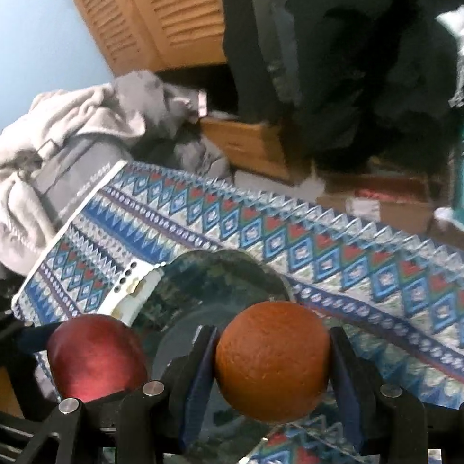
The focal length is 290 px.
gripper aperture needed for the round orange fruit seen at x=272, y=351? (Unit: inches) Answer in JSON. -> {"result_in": 1.6}
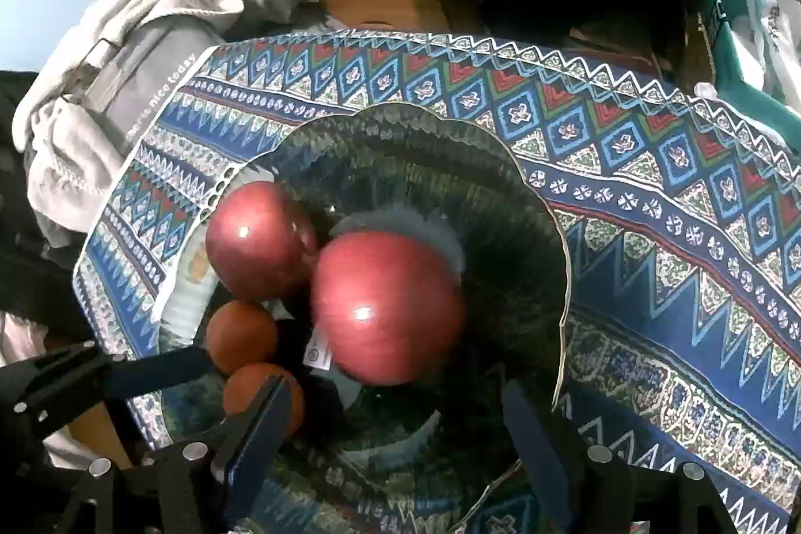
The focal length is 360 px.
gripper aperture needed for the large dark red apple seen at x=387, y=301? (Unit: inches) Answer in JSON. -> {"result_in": 2.4}
